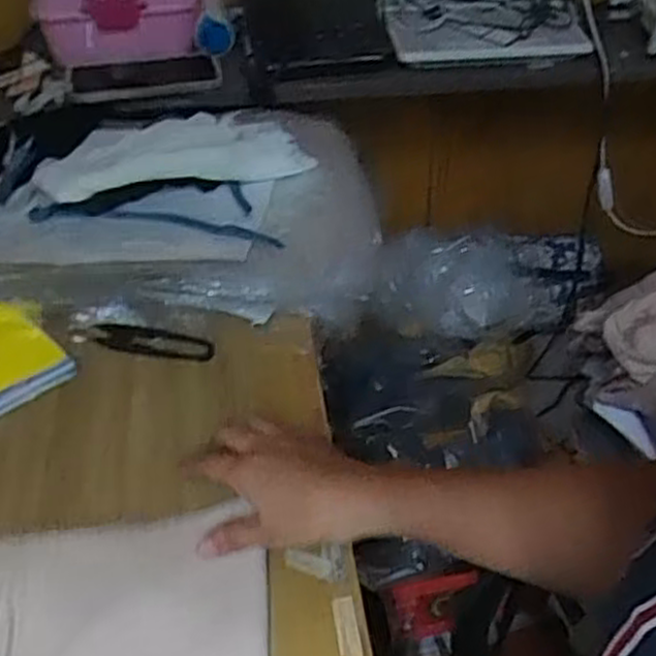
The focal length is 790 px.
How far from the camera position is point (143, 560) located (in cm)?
47.8

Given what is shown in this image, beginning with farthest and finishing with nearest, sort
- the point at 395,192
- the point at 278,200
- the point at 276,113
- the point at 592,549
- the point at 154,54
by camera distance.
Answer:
the point at 395,192 > the point at 154,54 > the point at 276,113 > the point at 278,200 > the point at 592,549

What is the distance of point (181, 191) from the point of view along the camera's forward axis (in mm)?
709

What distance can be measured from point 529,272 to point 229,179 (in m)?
0.552

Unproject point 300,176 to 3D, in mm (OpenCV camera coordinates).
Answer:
(-26, -140, 721)

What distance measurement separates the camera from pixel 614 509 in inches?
16.44

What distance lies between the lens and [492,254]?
3.216ft

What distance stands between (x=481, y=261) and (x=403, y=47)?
0.278 meters

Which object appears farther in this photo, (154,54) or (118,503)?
(154,54)

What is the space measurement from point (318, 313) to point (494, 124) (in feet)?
1.969

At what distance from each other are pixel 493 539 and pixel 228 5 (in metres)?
0.729

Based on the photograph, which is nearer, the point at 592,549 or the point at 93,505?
the point at 592,549

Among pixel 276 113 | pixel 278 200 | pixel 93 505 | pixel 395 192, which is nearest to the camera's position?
pixel 93 505

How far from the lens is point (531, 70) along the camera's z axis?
35.15 inches

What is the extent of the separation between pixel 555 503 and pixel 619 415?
0.491m

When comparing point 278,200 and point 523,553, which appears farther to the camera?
point 278,200

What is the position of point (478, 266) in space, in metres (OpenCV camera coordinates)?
(0.188, -0.078, 0.971)

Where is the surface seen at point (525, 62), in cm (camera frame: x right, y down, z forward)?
(22.7, -30.5, 87.7)

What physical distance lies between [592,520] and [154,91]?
2.077 feet

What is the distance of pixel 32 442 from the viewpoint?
56.8 centimetres

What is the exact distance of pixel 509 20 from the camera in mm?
896

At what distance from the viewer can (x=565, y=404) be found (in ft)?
3.726

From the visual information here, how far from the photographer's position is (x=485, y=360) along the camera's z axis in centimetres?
93.6
